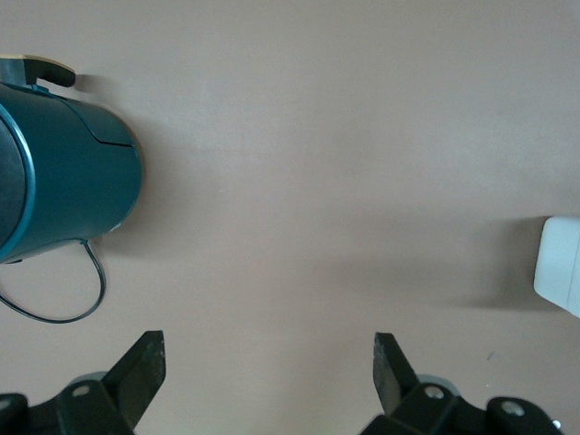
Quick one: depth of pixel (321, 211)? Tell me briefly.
It's about 61.7 centimeters away.
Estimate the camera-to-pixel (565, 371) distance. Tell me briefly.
Estimated at 64.5 centimeters.
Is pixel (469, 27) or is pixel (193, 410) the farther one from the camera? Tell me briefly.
That would be pixel (193, 410).
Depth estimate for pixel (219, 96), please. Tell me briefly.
Pixel (219, 96) sits about 59.5 centimeters away.
